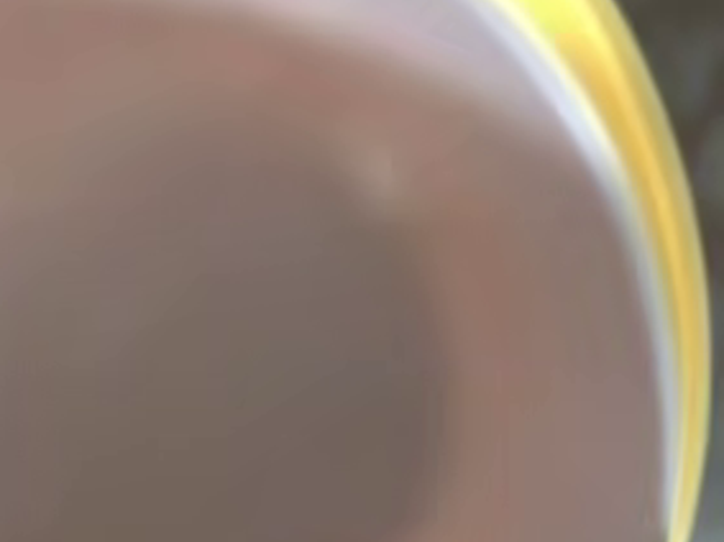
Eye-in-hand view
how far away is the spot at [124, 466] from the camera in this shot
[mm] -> 121 mm
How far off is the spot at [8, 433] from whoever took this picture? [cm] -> 12.1 cm
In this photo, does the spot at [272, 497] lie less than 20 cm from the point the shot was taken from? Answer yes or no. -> Yes
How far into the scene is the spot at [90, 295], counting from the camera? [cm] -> 12.1 cm
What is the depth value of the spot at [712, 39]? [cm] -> 12.9 cm
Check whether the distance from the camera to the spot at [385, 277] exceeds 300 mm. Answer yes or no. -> No
